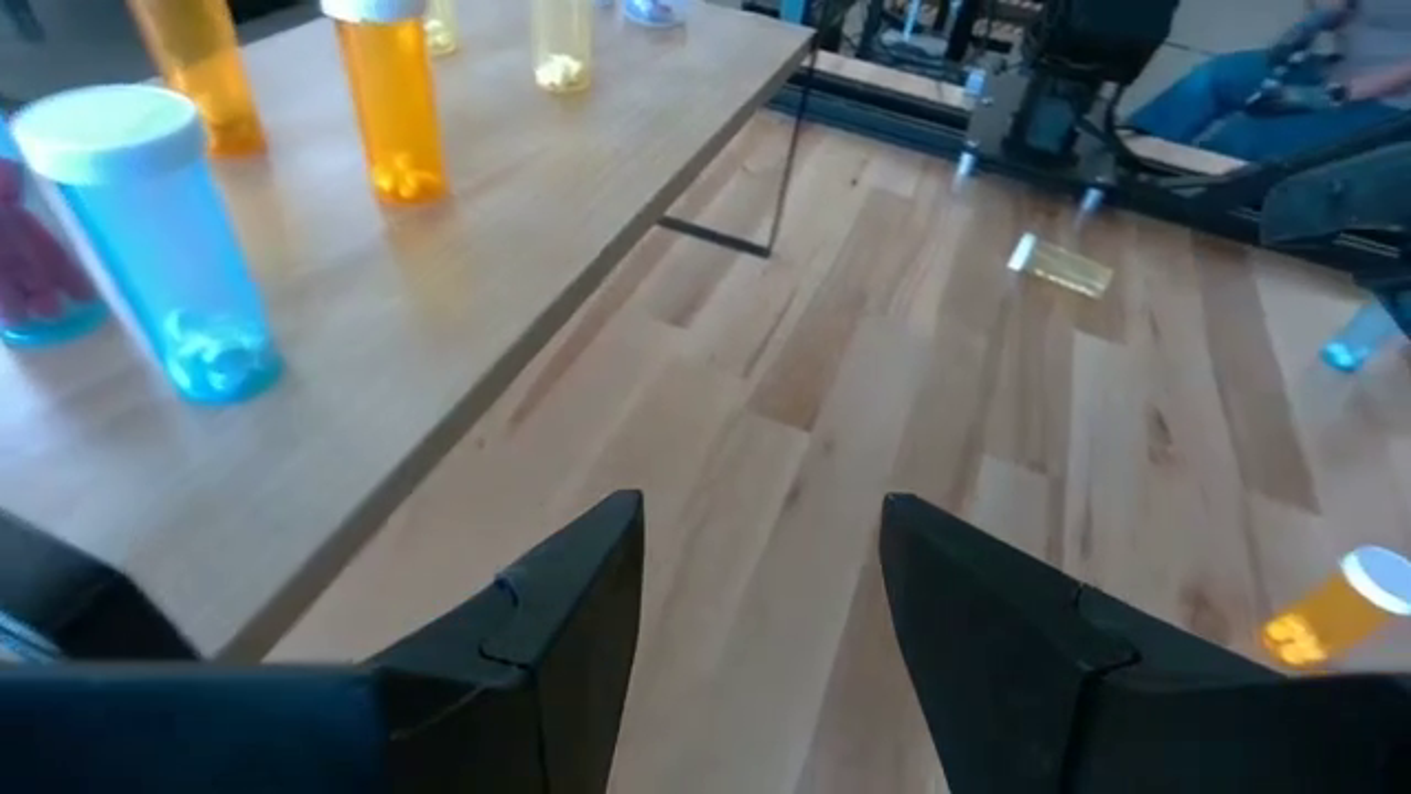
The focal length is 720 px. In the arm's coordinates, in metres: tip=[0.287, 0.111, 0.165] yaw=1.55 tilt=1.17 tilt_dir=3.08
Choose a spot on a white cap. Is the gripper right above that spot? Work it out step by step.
White cap: at (104, 133)
Where the gripper would land: below the picture
Offset right in the picture: about -0.120 m
Offset up in the picture: about 0.057 m
Picture right, in the arm's axes = (cos(yaw), sin(yaw)) = (cos(1.55), sin(1.55)) = (0.021, 1.000)
Picture up, in the arm's axes = (-sin(yaw), cos(yaw)) = (-1.000, 0.021)
Move = offset right * picture right + offset up * picture up = -0.120 * (0.021, 1.000) + 0.057 * (-1.000, 0.021) = (-0.060, -0.119) m
New position = tip + move = (0.287, 0.111) + (-0.060, -0.119) = (0.227, -0.008) m
Length of the move = sqrt((-0.060)^2 + (-0.119)^2) = 0.133 m
Lined up (within 0.02 m)? 0.133 >= 0.02, so no
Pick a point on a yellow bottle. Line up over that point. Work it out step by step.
Yellow bottle: at (561, 45)
Where the gripper would land: below the picture
Offset right in the picture: about -0.070 m
Offset up in the picture: about 0.247 m
Picture right, in the arm's axes = (cos(yaw), sin(yaw)) = (cos(1.55), sin(1.55)) = (0.021, 1.000)
Picture up, in the arm's axes = (-sin(yaw), cos(yaw)) = (-1.000, 0.021)
Move = offset right * picture right + offset up * picture up = -0.070 * (0.021, 1.000) + 0.247 * (-1.000, 0.021) = (-0.248, -0.065) m
New position = tip + move = (0.287, 0.111) + (-0.248, -0.065) = (0.039, 0.046) m
Length of the move = sqrt((-0.248)^2 + (-0.065)^2) = 0.256 m
Lined up to begin with (within 0.02 m)? 0.256 >= 0.02, so no
